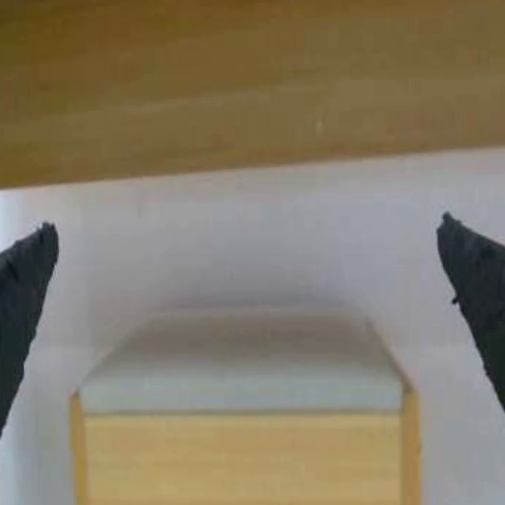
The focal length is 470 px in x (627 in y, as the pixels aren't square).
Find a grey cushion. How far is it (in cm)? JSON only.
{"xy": [271, 358], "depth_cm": 49.3}
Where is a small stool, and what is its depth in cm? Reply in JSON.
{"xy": [252, 426], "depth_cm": 45.4}
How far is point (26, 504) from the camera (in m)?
0.832
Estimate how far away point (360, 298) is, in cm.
68.5
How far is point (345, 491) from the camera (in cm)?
44.4
